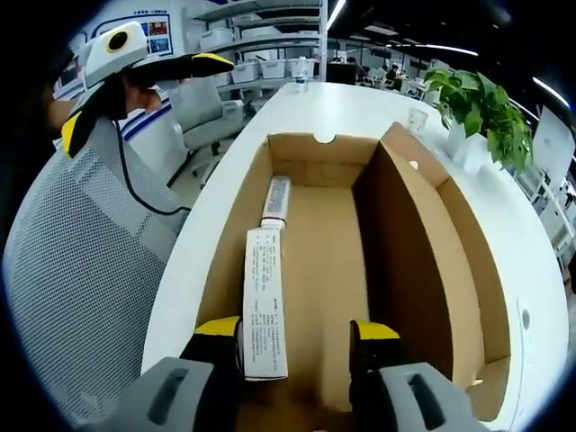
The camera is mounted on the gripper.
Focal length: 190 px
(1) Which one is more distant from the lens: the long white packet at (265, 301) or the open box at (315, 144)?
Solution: the open box
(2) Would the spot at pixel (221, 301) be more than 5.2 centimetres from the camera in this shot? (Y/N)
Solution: Y
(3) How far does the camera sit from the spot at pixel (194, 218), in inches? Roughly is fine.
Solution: around 10 inches
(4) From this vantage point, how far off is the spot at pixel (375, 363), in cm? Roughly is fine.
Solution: around 6 centimetres
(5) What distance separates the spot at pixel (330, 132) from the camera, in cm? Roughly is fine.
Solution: around 43 centimetres
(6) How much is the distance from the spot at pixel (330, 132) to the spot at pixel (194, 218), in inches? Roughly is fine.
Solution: around 15 inches
